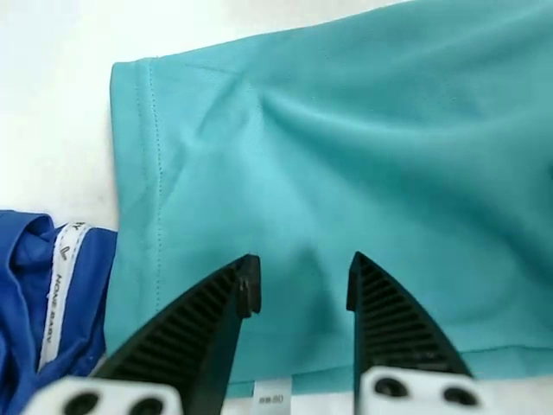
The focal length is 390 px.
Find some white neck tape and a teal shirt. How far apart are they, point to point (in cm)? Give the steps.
White neck tape: pixel (60, 277), depth ≈ 16.5 cm
Teal shirt: pixel (346, 156), depth ≈ 16.5 cm
Gap in the image plane ≈ 13.1 cm
Depth gap = 16.5 − 16.5 = 0.0 cm
Straight-line distance = √(gap in the image plane² + depth gap²) = √(13.1² + 0.0²) = 13.1 cm
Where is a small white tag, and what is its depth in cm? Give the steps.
Pixel: (272, 399)
Opposite edges: (253, 395), (290, 395)
Size in the image = 290 − 253 = 37 px
Real size ≈ 1.4 cm
Distance = focal length × real size / size in the image = 390 × 1.4 / 37 = 14.8 cm
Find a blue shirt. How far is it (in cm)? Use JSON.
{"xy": [21, 346], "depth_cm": 15.1}
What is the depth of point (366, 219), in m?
0.159
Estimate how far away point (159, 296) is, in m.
0.154
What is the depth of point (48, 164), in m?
0.199
